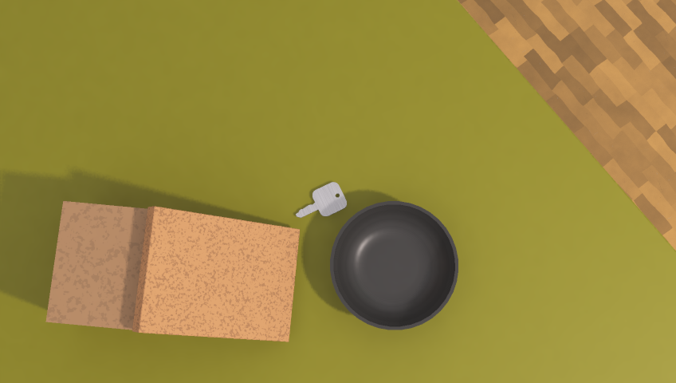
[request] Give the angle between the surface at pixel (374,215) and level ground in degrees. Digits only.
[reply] 53
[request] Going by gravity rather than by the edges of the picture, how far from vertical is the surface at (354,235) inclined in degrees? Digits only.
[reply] 43
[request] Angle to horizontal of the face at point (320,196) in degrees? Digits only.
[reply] 0
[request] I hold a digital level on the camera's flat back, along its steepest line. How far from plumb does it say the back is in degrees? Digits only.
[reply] 82
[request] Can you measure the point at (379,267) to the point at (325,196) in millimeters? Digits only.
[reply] 81
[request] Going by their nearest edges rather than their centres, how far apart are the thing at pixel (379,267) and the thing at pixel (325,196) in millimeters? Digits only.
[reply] 24
